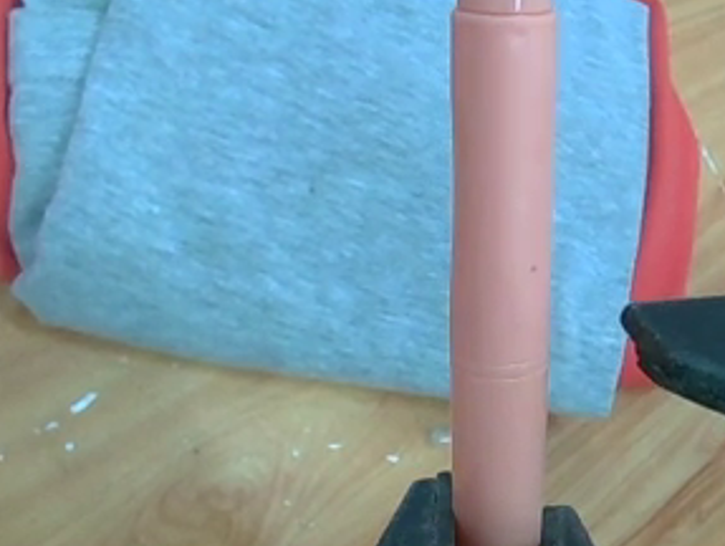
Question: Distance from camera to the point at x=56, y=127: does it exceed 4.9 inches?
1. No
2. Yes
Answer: 2.

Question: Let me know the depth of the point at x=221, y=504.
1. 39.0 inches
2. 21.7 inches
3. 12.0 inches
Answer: 3.

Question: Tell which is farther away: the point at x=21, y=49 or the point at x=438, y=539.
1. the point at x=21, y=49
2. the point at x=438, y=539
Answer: 1.

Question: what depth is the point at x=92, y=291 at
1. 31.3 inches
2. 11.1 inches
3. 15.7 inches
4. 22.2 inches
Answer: 2.

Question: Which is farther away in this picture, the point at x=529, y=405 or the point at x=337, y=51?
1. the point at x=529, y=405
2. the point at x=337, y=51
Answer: 2.

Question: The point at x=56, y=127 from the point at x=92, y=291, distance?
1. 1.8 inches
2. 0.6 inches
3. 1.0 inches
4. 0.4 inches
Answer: 1.

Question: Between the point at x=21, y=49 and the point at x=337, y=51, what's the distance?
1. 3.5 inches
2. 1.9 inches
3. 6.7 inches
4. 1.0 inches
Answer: 1.

